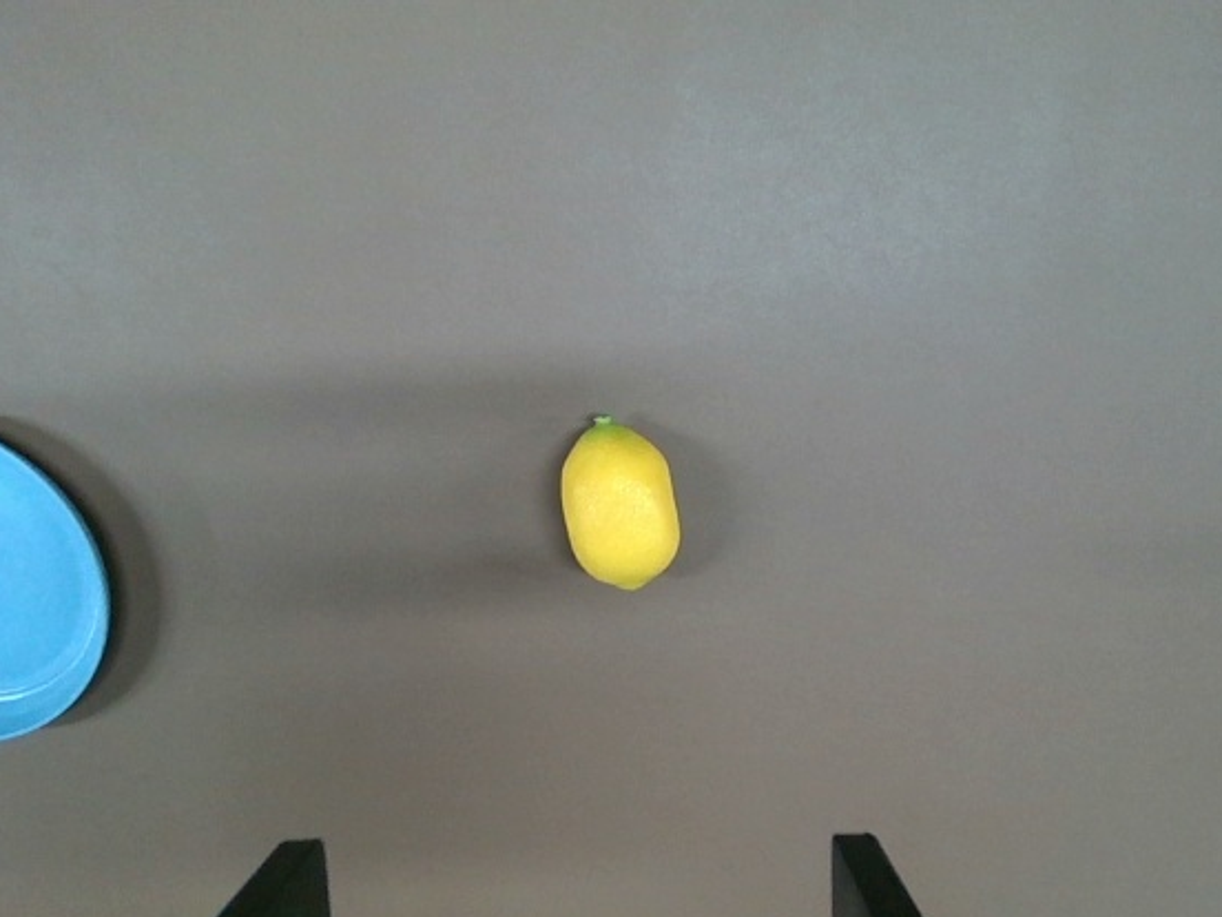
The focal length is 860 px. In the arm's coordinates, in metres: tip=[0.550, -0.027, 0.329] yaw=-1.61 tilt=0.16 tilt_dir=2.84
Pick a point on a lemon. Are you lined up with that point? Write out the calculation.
Lemon: pixel (616, 486)
Where the gripper would land: (633, 507)
Error right in the image ≈ -0.008 m
Error up in the image ≈ 0.011 m
Image right, in the arm's axes = (cos(yaw), sin(yaw)) = (cos(-1.61), sin(-1.61)) = (-0.039, -0.999)
Image up, in the arm's axes = (-sin(yaw), cos(yaw)) = (0.999, -0.039)
Move = error right × image right + error up × image up = -0.008 × (-0.039, -0.999) + 0.011 × (0.999, -0.039) = (0.011, 0.008) m
Goal = tip + move = (0.550, -0.027) + (0.011, 0.008) = (0.561, -0.019) m
Distance to move = √(0.011² + 0.008²) = 0.014 m
Lined up (within 0.02 m)? 0.014 < 0.02, so yes
